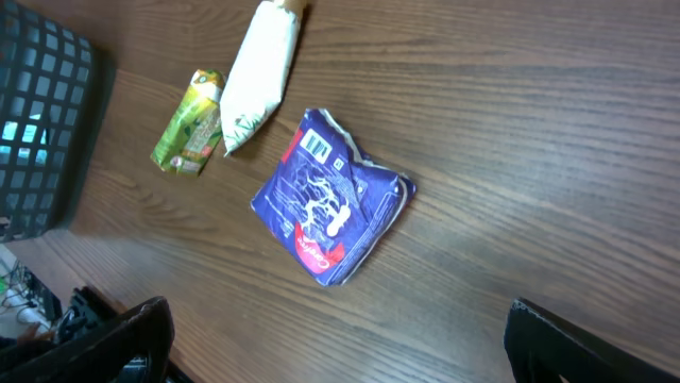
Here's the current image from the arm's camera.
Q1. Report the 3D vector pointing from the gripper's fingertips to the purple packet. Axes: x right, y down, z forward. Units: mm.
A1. (-6, -23, 218)

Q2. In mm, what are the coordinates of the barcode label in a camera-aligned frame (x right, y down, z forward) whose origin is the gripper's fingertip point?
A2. (-22, -79, 232)

